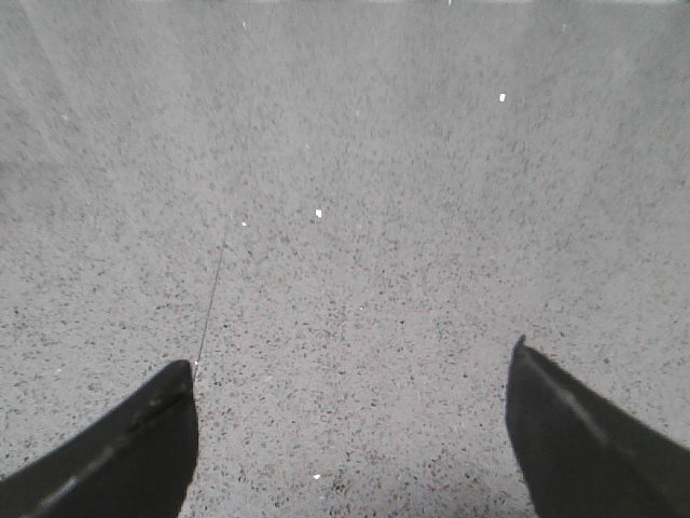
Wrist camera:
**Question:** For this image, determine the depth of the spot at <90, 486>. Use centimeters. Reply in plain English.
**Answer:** Seen from the camera, the spot at <90, 486> lies at a depth of 7.1 cm.

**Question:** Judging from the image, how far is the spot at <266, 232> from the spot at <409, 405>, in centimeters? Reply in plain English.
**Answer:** The 3D distance between the spot at <266, 232> and the spot at <409, 405> comes to 15.4 cm.

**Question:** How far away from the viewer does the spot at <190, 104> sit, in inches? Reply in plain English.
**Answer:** Along the camera's viewing axis, the spot at <190, 104> is 18.3 in out.

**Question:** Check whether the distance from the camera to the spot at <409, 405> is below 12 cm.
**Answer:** no

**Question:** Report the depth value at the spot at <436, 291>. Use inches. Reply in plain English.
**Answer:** Measured from the camera, the spot at <436, 291> is 13.4 in away.

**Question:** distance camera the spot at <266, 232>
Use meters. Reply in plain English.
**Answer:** The spot at <266, 232> appears at a camera distance of 0.373 m.

